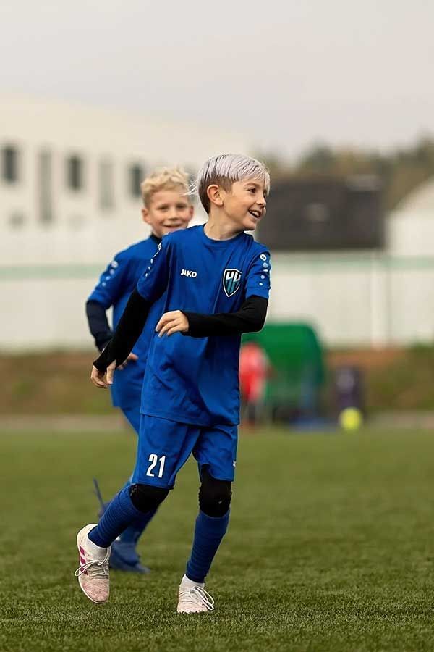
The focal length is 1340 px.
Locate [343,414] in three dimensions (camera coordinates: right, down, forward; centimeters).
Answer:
(239, 167, 2548)

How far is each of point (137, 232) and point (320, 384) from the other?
12.4m

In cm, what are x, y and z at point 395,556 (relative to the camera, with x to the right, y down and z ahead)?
(101, 130, 758)

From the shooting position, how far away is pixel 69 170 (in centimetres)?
5216

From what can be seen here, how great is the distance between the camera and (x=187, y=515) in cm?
1046

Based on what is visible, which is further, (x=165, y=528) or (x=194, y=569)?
(x=165, y=528)

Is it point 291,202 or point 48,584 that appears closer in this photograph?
point 48,584

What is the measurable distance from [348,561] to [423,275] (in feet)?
79.0

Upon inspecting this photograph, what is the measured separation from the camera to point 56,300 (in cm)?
3312

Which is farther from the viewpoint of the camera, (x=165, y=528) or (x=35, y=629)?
(x=165, y=528)

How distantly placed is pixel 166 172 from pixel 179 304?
1.74m

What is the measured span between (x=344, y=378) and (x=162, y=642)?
69.2ft

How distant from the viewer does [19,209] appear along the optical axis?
49906mm

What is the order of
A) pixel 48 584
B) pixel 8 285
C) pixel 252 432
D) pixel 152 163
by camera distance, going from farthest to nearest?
pixel 152 163 > pixel 8 285 > pixel 252 432 > pixel 48 584

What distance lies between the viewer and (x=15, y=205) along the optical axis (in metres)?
49.7

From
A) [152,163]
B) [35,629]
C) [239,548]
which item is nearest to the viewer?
[35,629]

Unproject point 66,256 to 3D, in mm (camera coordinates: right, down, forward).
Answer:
(-3964, -1816, 35344)

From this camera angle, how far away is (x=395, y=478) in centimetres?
1339

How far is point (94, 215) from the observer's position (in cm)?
5347

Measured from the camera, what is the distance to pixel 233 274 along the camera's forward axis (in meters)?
5.42

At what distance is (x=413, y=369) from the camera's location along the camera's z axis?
2892cm

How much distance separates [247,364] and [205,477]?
19.1 meters

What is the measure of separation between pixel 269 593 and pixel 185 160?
49.8 metres
